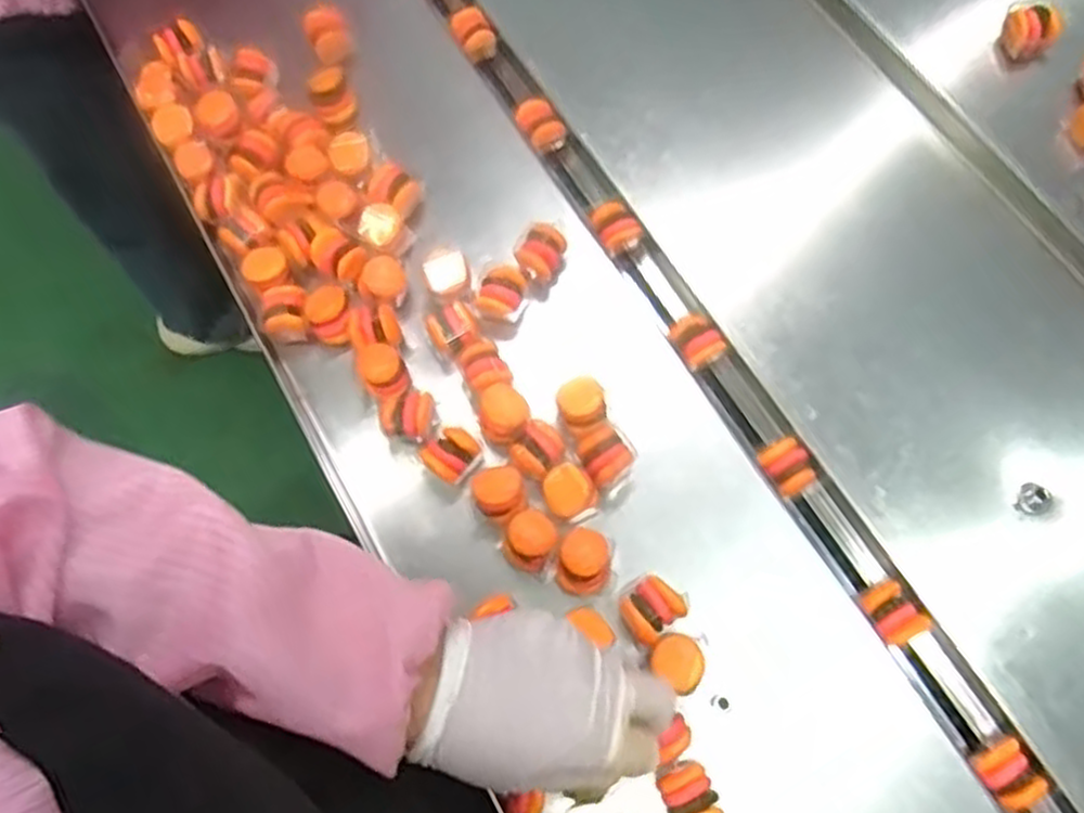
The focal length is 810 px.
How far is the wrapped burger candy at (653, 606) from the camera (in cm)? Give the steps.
Opposite edges: (633, 639), (682, 595)
Physical size ≈ 3.7 cm
Size in the image = √((682 - 633)² + (639 - 595)²) = 66 px
Depth = focal length × physical size / size in the image = 810 × 3.7 / 66 = 45.4 cm
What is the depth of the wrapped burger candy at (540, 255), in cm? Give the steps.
Opposite edges: (559, 231), (527, 277)
Physical size ≈ 3.8 cm
Size in the image = √((559 - 527)² + (277 - 231)²) = 56 px
Depth = focal length × physical size / size in the image = 810 × 3.8 / 56 = 55.0 cm
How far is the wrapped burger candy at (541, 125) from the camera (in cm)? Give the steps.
Opposite edges: (525, 99), (558, 149)
Physical size ≈ 4.3 cm
Size in the image = √((558 - 525)² + (149 - 99)²) = 60 px
Depth = focal length × physical size / size in the image = 810 × 4.3 / 60 = 58.0 cm
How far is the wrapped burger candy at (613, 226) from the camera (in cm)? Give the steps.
Opposite edges: (600, 204), (632, 251)
Physical size ≈ 4.0 cm
Size in the image = √((632 - 600)² + (251 - 204)²) = 57 px
Depth = focal length × physical size / size in the image = 810 × 4.0 / 57 = 56.8 cm
